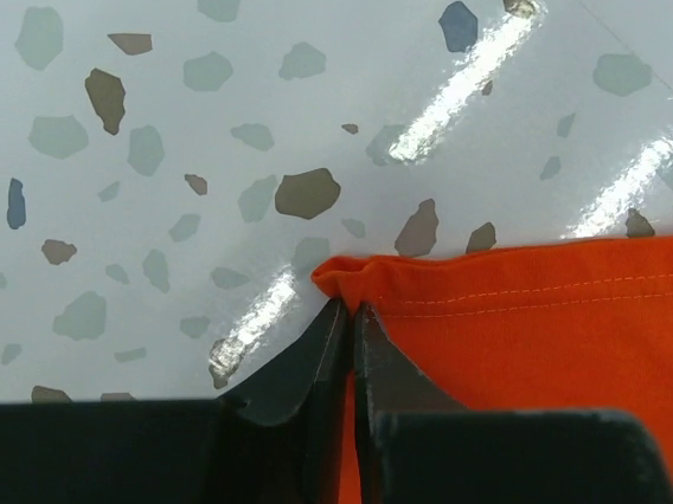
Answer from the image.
Query: What's the z-distance of the orange cloth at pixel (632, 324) from the camera in millimetres? Leave out the unit.
Result: 153
Query: what sideways move puts the gripper in line with the orange cloth in millimetres? Leave out the unit. Use signs: + is left.
Result: -94
